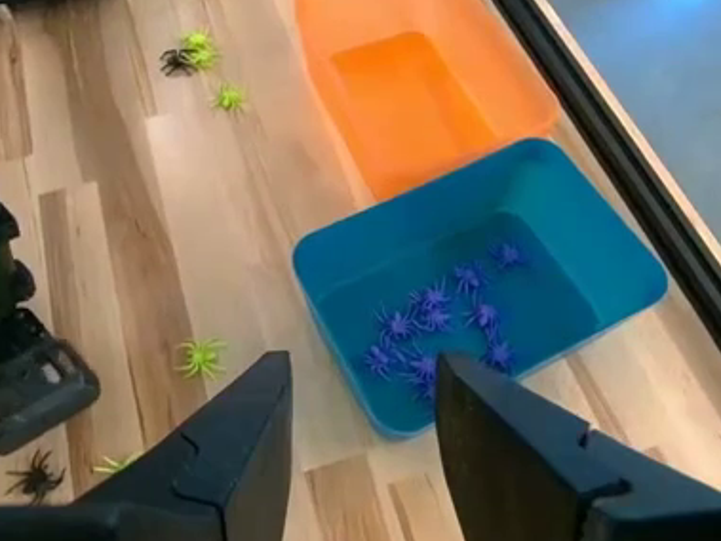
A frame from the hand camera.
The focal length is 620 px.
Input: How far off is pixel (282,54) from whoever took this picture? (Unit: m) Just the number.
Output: 0.513
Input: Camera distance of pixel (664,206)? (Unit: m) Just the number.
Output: 0.441
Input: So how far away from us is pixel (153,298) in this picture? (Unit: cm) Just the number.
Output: 40.6
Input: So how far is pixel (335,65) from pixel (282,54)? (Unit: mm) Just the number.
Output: 47
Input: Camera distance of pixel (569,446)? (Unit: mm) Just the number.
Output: 72
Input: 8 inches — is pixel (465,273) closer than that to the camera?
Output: nope
